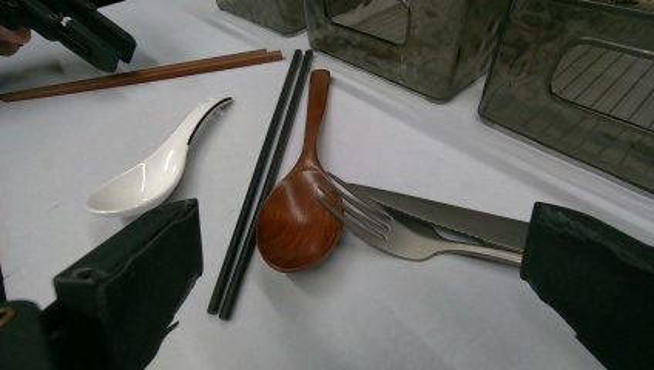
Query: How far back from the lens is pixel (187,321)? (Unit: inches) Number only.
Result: 5.7
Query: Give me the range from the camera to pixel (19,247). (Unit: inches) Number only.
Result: 7.3
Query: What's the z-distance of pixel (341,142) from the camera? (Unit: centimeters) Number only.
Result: 21.6
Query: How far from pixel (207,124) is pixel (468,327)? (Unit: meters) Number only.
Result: 0.210
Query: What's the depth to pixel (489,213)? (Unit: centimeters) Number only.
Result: 16.0
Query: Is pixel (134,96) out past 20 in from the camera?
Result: Nope
